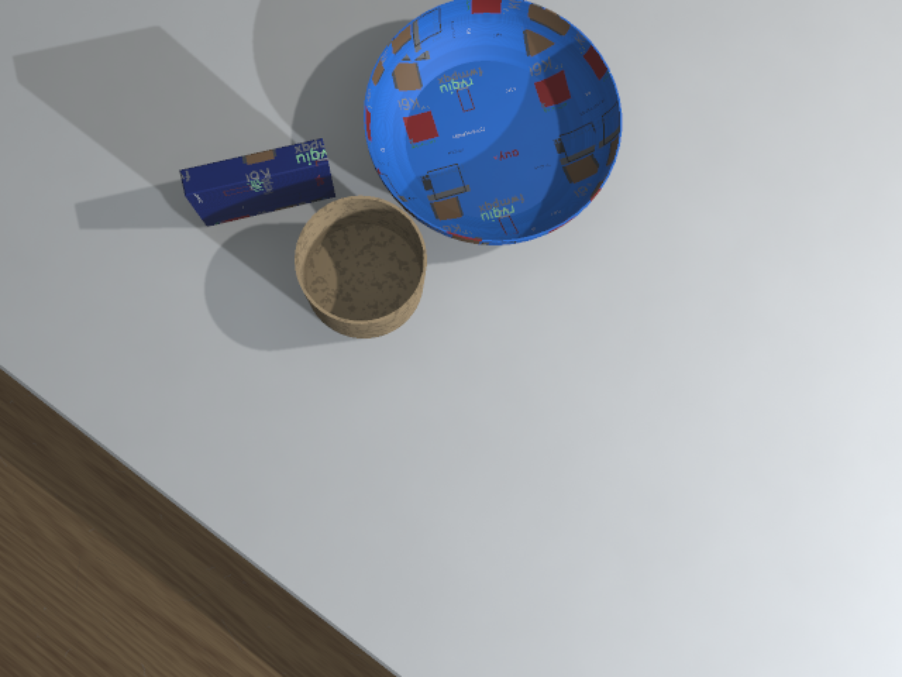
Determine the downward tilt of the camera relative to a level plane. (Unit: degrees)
80°.
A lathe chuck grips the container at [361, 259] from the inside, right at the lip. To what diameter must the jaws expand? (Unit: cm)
6.7 cm.
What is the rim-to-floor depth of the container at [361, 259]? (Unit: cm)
4.8 cm.
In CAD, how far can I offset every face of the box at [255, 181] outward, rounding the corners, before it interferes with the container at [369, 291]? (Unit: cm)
1.8 cm.
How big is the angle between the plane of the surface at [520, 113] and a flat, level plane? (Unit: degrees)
0°.
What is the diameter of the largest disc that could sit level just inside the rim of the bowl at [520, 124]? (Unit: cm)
14.3 cm.
